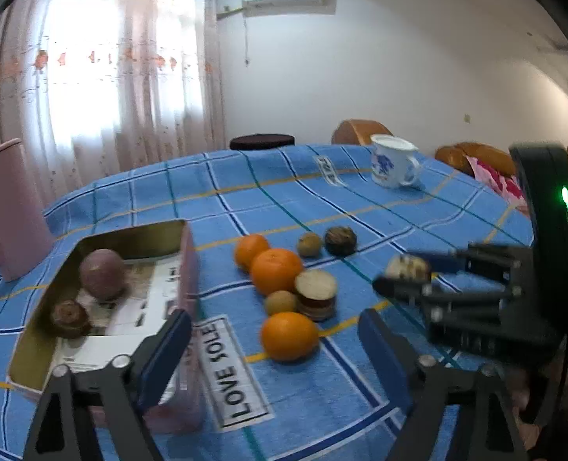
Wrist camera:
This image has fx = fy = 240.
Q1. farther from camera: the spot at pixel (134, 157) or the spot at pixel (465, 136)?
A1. The spot at pixel (465, 136)

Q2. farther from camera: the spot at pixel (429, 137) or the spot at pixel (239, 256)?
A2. The spot at pixel (429, 137)

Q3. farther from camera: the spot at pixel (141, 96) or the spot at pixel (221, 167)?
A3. The spot at pixel (141, 96)

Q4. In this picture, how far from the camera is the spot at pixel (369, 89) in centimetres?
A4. 213.6 cm

